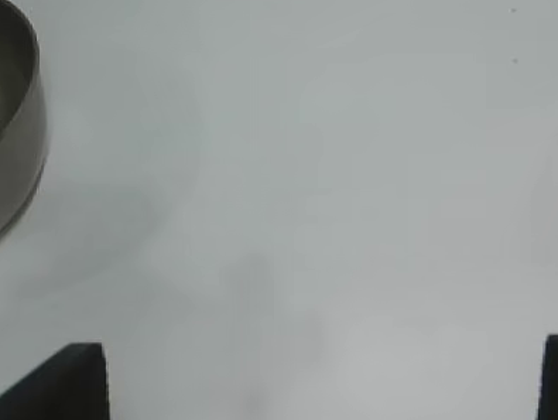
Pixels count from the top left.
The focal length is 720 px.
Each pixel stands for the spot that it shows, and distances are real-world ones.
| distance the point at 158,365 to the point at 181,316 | 3.0 cm |
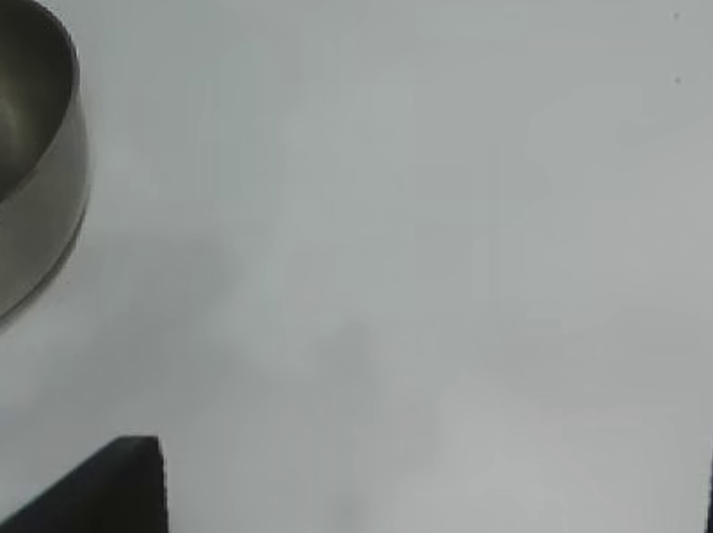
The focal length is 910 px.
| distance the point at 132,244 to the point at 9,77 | 10.5 cm |
